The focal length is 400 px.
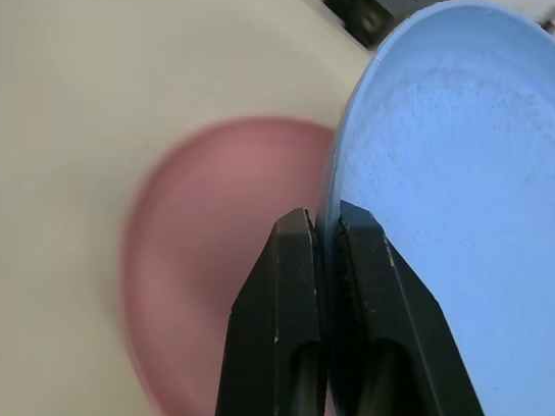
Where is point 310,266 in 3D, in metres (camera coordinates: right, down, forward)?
(0.006, 0.010, 0.070)

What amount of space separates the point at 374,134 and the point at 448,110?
0.132 ft

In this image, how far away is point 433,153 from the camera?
0.459 feet

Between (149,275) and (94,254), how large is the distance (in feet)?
0.10

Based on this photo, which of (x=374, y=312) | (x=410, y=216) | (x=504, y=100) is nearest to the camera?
(x=374, y=312)

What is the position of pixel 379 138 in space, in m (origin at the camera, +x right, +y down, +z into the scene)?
(0.032, -0.022, 0.127)

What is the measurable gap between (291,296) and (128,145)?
0.17 m

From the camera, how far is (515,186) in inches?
6.36

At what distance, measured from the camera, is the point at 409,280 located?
68 millimetres

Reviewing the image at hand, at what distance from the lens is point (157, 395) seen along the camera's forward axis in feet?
0.47

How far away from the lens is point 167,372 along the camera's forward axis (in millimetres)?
144

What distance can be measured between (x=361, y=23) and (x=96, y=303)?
14.15 inches

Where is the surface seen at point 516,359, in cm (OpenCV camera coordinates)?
(8.0, 5.0, 13.4)

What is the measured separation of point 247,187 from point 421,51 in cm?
11.1

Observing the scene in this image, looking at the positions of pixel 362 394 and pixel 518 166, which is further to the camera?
pixel 518 166

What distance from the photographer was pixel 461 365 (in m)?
0.06

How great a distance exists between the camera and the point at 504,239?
15.0cm

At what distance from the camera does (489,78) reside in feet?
0.52

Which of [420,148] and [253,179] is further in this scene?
[253,179]

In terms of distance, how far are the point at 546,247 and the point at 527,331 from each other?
0.133 feet

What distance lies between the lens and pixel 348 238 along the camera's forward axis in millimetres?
76

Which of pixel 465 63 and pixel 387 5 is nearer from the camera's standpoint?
pixel 465 63

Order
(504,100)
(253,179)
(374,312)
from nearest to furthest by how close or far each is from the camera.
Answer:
(374,312), (504,100), (253,179)
